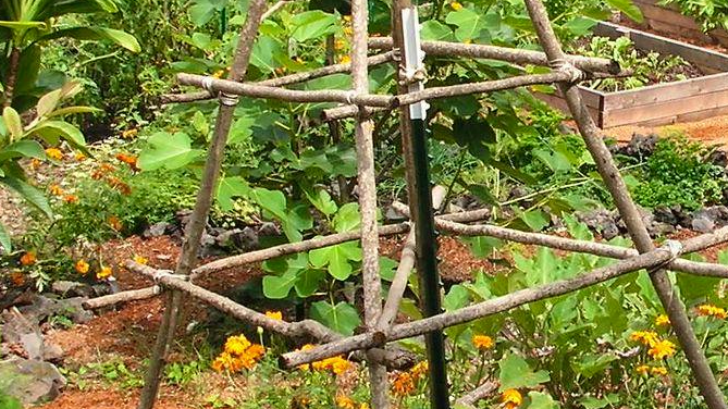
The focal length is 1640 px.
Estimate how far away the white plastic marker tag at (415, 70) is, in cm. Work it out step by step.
Edges: (410, 5), (417, 120)
Real size ≈ 22.8 cm
Size in the image = √((417 − 410)² + (120 − 5)²) = 115 px
Depth = focal length × real size / size in the image = 1640 × 22.8 / 115 = 325.1 cm
